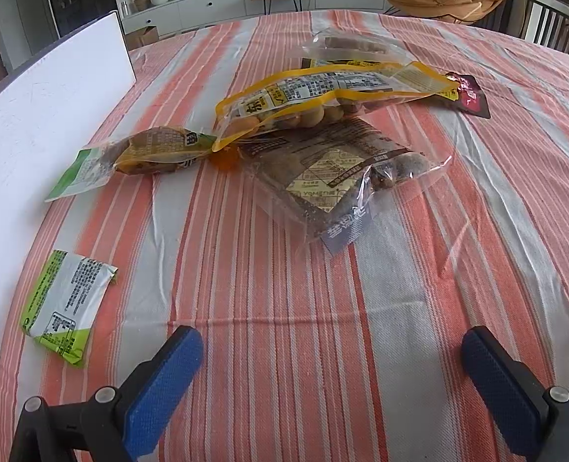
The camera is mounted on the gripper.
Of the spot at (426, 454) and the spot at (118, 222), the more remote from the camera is the spot at (118, 222).
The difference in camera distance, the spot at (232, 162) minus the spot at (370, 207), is 3.3cm.
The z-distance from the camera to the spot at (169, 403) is 8.2cm.
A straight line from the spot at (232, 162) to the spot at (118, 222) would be 8.0cm long.
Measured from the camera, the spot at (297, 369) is 10.5cm away.
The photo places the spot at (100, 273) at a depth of 13.3cm.
